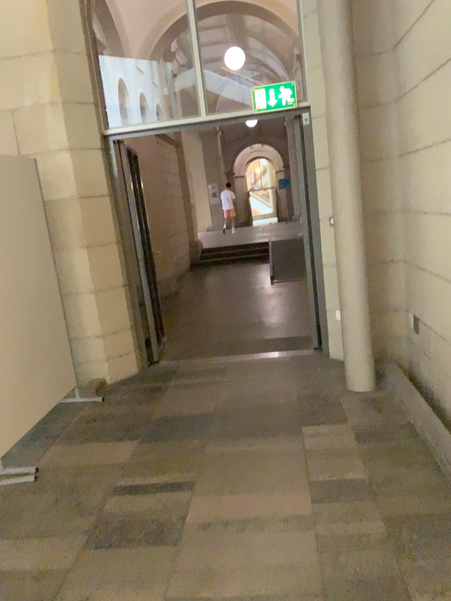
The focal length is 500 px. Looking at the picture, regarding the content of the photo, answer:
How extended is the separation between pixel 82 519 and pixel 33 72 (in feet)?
11.1

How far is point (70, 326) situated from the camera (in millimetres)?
4242

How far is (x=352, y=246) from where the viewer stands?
3527 millimetres

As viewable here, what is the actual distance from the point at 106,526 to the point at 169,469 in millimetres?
530

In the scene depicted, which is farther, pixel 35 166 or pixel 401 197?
pixel 35 166

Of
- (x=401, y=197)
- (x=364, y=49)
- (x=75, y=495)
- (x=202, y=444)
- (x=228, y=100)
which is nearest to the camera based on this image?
(x=75, y=495)

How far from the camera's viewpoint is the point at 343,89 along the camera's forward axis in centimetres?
331

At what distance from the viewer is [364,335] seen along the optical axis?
3709 mm

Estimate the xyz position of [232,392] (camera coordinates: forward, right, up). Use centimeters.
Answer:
(392, 5, -73)

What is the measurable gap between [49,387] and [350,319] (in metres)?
2.24

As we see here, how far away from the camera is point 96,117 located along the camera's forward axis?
13.9 ft

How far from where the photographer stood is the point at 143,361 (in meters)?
4.82

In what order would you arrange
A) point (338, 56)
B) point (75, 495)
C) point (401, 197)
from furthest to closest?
point (401, 197)
point (338, 56)
point (75, 495)

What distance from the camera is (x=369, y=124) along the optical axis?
3.98 metres

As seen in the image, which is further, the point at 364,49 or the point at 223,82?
the point at 223,82

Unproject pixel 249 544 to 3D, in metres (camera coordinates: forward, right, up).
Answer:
(2.16, 0.10, -1.06)

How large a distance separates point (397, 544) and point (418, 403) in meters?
1.26

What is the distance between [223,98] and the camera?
170 inches

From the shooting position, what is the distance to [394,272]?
390cm

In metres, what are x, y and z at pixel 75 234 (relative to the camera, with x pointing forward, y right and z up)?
(4.24, -1.28, 0.54)

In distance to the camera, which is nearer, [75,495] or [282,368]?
[75,495]

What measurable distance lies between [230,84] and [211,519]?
354cm

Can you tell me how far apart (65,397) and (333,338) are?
2286 mm
